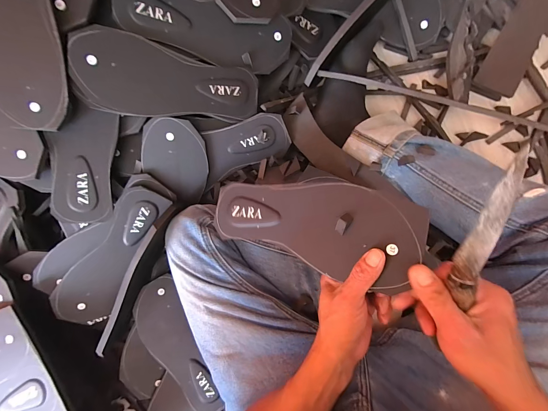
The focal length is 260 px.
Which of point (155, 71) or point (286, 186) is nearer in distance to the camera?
point (286, 186)

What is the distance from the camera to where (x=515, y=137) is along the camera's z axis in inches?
17.26

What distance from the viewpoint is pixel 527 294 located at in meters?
0.305

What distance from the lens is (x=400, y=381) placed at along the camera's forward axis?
331mm

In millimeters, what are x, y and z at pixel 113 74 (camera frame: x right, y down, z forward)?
(-218, -179, 357)

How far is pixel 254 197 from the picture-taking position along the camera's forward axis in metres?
0.341

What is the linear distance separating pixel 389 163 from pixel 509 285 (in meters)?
0.212

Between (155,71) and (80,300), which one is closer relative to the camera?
(155,71)

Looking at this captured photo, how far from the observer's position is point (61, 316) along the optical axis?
16.32 inches

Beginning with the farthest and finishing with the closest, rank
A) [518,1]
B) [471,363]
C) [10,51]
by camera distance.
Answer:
[518,1] → [10,51] → [471,363]

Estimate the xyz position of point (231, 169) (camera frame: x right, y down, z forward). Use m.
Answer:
(-0.073, -0.063, 0.453)

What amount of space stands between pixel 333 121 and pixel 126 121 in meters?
0.320

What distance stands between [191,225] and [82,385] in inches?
13.25

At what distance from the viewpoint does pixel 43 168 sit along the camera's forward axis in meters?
0.365

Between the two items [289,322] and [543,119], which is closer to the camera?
[289,322]

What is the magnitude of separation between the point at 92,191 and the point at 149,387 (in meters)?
0.347

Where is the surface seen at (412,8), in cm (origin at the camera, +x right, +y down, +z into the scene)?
(23.1, -32.9, 43.8)

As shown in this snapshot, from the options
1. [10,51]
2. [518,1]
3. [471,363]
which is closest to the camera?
[471,363]

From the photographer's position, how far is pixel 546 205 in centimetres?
31.4

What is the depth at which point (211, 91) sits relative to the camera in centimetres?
39.5

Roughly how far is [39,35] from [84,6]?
2.59 inches

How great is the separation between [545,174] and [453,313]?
395 mm

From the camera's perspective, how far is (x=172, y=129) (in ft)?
1.314
